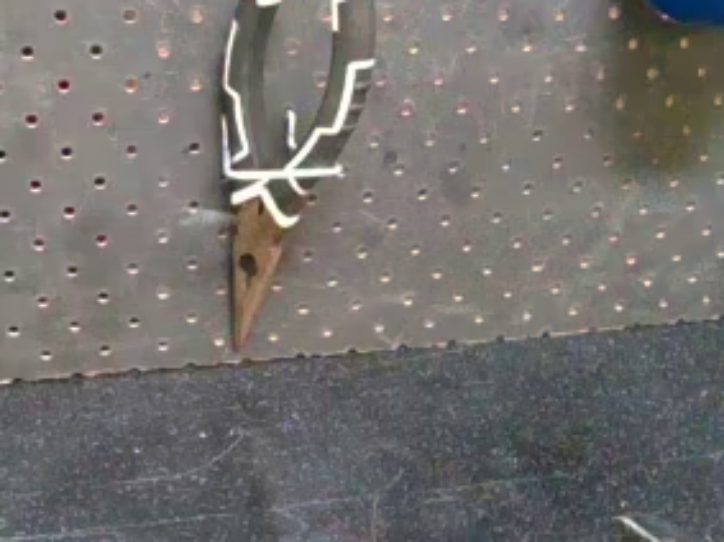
What's the camera depth reading for the point at 341,325? Don't use digits. Forty centimetres
What's the camera depth reading for the point at 24,285? Don't use digits. Thirty-three centimetres
What's the camera depth reading for the point at 275,221? Don't use digits. Thirty-five centimetres
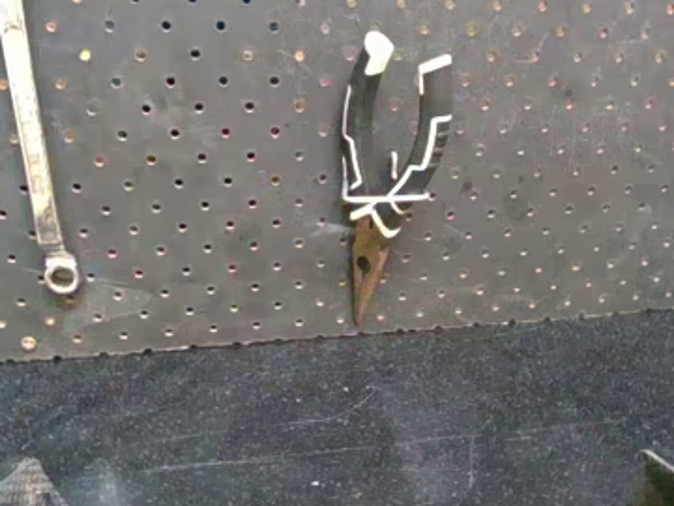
What's the camera depth reading for the point at 435,27? Don't use digits. Thirty-two centimetres
What's the camera depth reading for the point at 521,66? Don't use digits. Thirty-three centimetres
What's the camera depth reading for the point at 564,64? Don't use digits. Thirty-four centimetres
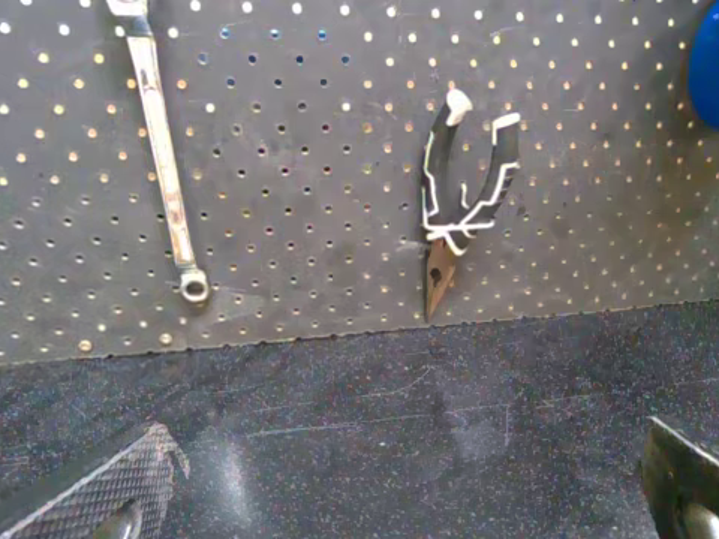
What's the camera depth reading for the point at 295,327? Don't use digits. Thirty-seven centimetres
What's the camera depth reading for the point at 364,243? Don't use digits. Thirty-five centimetres
What's the camera depth reading for the point at 274,202? Don't use digits. Thirty-three centimetres
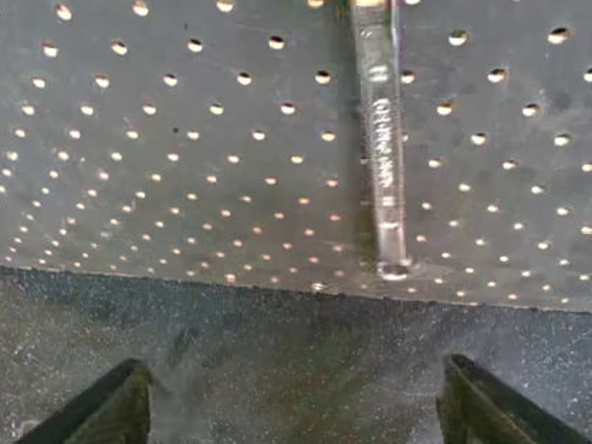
What's the camera depth reading for the point at 44,13? Don't use digits. Fourteen centimetres
What's the camera depth reading for the point at 340,407? Don't use digits. Twenty-four centimetres
What's the camera depth reading for the point at 158,226? Don't use digits. Twenty-four centimetres
